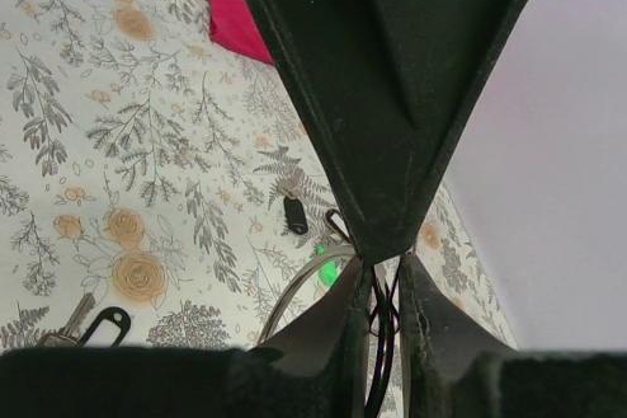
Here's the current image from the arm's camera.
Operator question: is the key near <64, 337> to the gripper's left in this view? yes
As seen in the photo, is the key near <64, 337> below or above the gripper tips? below
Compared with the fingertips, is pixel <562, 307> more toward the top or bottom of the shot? bottom
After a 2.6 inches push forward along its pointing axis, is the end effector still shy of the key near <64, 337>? no
